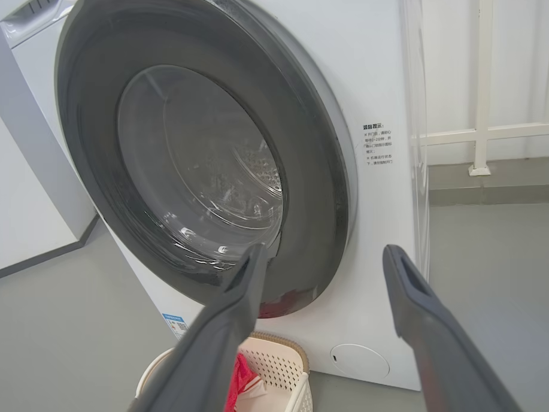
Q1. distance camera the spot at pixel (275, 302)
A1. Approximately 16.9 inches.

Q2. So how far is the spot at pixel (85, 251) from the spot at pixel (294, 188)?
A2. Approximately 59.5 inches.

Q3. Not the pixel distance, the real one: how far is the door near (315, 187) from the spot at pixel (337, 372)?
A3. Approximately 15.8 inches.

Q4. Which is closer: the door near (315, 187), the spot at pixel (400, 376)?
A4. The door near (315, 187).

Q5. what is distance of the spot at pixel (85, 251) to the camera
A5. Approximately 59.1 inches.

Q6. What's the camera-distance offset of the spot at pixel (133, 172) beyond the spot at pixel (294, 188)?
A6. Approximately 6.9 inches.

